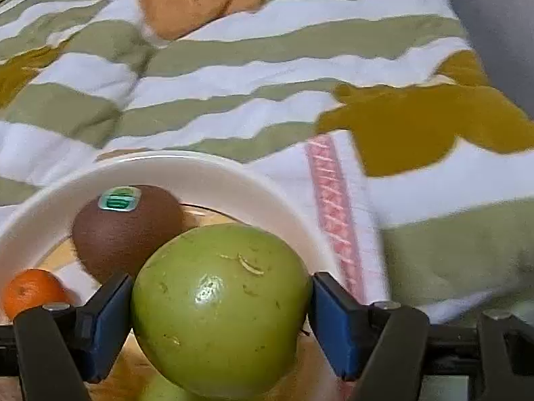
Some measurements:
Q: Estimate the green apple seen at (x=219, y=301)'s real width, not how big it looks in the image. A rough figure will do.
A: around 0.04 meters
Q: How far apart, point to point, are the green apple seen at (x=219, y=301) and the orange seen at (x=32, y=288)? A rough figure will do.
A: around 0.16 meters
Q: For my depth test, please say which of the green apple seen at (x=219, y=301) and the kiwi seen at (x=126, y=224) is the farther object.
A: the kiwi
